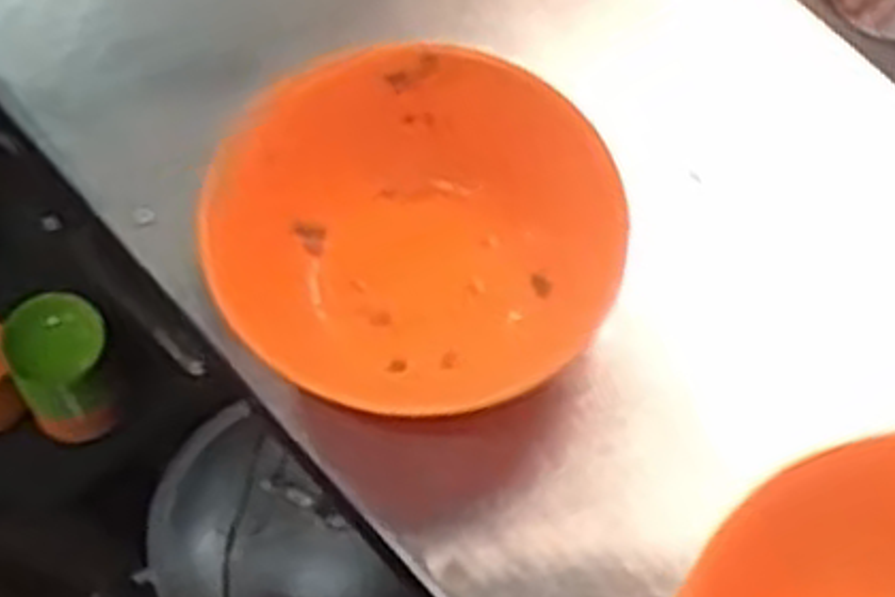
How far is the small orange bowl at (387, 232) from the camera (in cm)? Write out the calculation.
Edges: (195, 230), (631, 230)
Actual size ≈ 17.0 cm
Size in the image = 631 - 195 = 436 px
Focal length ≈ 1460 px
Depth = focal length · actual size / size in the image = 1460 · 17.0 / 436 = 56.9 cm
